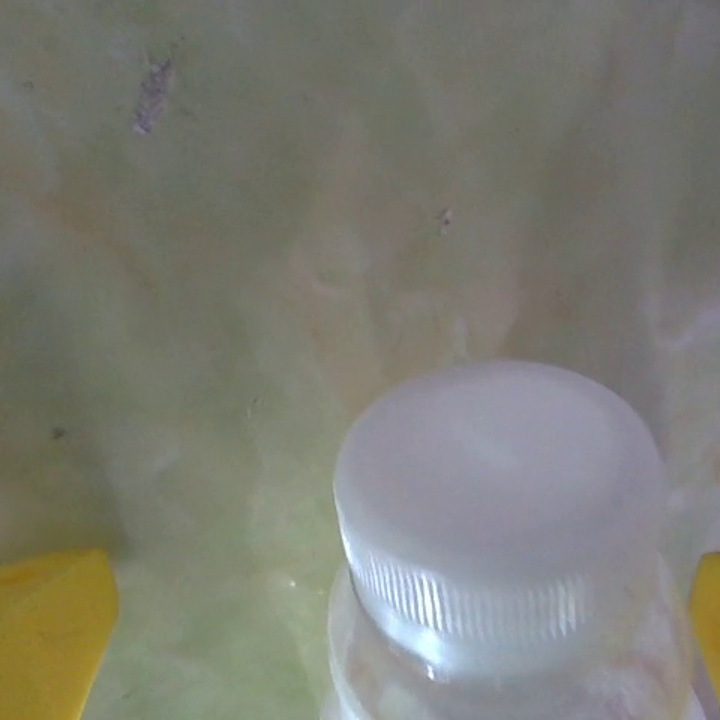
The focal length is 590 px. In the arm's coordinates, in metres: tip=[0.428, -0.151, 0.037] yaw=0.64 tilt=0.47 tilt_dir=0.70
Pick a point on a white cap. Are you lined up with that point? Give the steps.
White cap: pixel (500, 486)
Where the gripper would land: (401, 543)
Gap right in the image ~ 0.005 m
Gap up in the image ~ 0.022 m
Image right, in the arm's axes = (cos(yaw), sin(yaw)) = (cos(0.64), sin(0.64)) = (0.802, 0.597)
Image up, in the arm's axes = (-sin(yaw), cos(yaw)) = (-0.597, 0.802)
Move = gap right * image right + gap up * image up = 0.005 * (0.802, 0.597) + 0.022 * (-0.597, 0.802) = (-0.009, 0.021) m
Target = tip + move = (0.428, -0.151) + (-0.009, 0.021) = (0.419, -0.130) m
Length of the move = sqrt((-0.009)**2 + 0.021**2) = 0.023 m
Lined up (within 0.02 m)? 0.023 >= 0.02, so no
